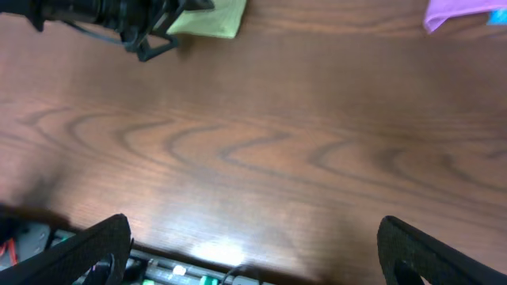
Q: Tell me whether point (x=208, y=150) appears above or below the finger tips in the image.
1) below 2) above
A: 2)
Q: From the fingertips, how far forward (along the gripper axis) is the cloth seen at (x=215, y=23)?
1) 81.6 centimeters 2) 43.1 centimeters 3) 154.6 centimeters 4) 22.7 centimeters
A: 2)
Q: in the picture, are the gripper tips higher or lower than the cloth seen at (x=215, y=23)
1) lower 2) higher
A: 1)
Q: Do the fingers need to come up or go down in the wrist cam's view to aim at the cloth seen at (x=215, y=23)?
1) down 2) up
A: 2)
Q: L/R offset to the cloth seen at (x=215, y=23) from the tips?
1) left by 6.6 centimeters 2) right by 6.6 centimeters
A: 1)
